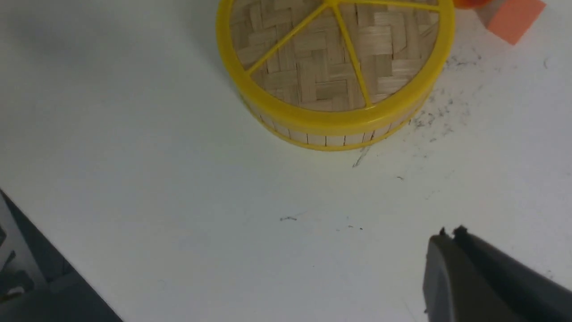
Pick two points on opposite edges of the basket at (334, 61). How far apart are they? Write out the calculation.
Real span ≈ 19.0 cm
Edge pixels: (230, 75), (438, 75)
Apparent span = 438 - 230 = 208 px
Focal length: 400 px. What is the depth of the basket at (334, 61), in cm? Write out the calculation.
Depth = focal length * real span / apparent span = 400 * 19.0 / 208 = 36.5 cm
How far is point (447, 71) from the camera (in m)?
0.443
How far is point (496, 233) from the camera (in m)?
0.395
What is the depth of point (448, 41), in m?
0.370
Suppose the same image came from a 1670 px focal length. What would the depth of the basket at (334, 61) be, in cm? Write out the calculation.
Depth = focal length * real span / apparent span = 1670 * 19.0 / 208 = 152.5 cm
